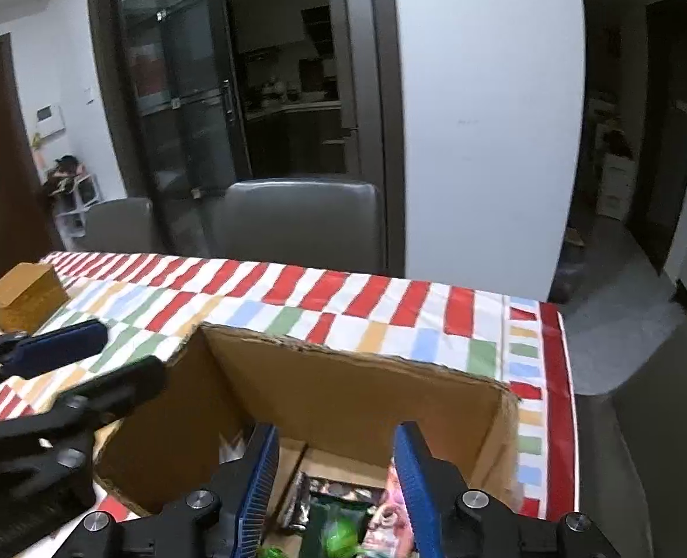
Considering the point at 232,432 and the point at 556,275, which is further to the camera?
the point at 556,275

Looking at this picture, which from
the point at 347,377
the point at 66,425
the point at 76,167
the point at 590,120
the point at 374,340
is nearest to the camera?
the point at 66,425

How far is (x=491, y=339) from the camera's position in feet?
1.441

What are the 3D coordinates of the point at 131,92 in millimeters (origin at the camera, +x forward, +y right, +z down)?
(1527, -1121, -1068)

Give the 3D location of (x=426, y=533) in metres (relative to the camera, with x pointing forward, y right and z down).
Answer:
(0.067, 0.020, 0.059)

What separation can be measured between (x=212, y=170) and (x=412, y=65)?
109.5cm

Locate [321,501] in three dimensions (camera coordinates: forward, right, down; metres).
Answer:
(0.246, -0.018, 0.175)

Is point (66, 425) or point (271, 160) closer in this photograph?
point (66, 425)

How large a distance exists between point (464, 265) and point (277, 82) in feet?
10.219

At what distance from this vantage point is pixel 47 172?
164.8 centimetres

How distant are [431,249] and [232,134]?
39.15 inches

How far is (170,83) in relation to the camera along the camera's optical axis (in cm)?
144.5

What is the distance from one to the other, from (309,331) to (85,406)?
0.394 m

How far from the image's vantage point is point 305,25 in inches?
112.53

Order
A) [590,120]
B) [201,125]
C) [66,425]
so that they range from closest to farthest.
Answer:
[66,425] → [201,125] → [590,120]

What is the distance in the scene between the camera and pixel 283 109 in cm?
324.2

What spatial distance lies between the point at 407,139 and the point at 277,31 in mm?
2844

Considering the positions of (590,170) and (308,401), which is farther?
(590,170)

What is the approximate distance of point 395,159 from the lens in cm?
122.4

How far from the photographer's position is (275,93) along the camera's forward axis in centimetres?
342.7

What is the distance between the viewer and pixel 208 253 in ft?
6.546

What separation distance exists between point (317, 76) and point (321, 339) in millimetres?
3541

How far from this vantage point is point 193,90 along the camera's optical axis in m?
1.437
